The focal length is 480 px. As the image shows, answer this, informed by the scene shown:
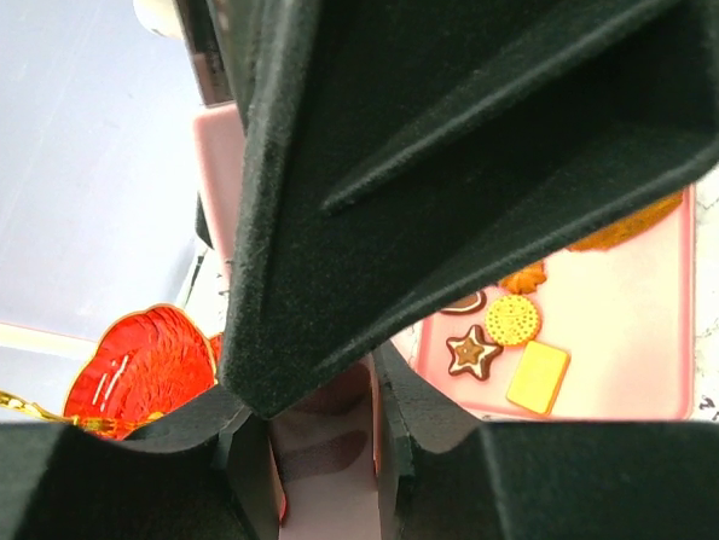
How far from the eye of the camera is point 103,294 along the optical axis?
24.53 inches

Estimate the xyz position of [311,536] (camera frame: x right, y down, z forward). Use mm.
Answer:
(-12, 66, 114)

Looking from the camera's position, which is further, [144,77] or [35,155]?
[144,77]

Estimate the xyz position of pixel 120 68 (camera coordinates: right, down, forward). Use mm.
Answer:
(-303, -255, 596)

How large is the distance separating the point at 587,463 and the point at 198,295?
69.4cm

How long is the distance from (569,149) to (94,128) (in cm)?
65.1

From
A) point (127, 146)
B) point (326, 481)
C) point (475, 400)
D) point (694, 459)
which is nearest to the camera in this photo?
point (694, 459)

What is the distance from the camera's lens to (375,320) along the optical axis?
6.9cm

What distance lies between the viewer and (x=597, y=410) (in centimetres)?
37.4

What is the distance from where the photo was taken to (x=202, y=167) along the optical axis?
4.42 inches

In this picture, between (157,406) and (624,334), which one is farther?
(624,334)

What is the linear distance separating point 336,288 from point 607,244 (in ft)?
1.328

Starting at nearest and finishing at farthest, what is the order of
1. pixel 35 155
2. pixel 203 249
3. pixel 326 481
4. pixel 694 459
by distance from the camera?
1. pixel 694 459
2. pixel 326 481
3. pixel 35 155
4. pixel 203 249

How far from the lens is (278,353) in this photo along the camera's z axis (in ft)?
0.222

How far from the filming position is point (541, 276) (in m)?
0.425

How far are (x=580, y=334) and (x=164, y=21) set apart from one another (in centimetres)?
39.0

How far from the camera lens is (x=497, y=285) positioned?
448mm

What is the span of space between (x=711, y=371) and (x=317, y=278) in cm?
39.5

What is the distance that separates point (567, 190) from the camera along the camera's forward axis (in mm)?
61

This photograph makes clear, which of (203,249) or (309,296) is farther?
(203,249)

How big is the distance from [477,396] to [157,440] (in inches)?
15.52

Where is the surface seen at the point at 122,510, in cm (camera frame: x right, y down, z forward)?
(-2.5, 2.5, 4.8)

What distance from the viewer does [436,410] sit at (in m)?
0.085
